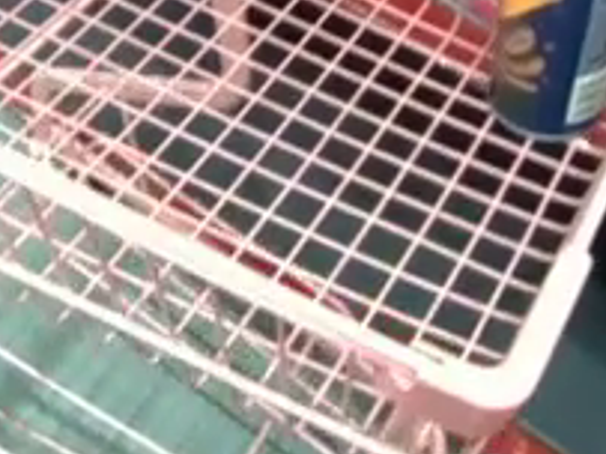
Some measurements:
Query: What is the distance between the camera and point (526, 73)?
Result: 0.504 m
Query: What's the spatial distance between point (102, 434) and point (129, 386)?
Result: 0.060 m
Query: How long would a straight line from point (13, 347) to point (108, 452) be?
Result: 0.165 m
Query: Give me the depth of point (52, 377).
Result: 1.065 m
Query: How far from the camera would you say point (13, 347) is?
Result: 1.076 m
Query: I want to know how far point (526, 73) is from point (52, 377).
Result: 0.722 m
Query: Check whether the distance from the camera to point (102, 434) exceeds 2 m. True or false?
Result: False
Query: Can you tell how far point (82, 431) is from the camera?
Result: 1.026 m
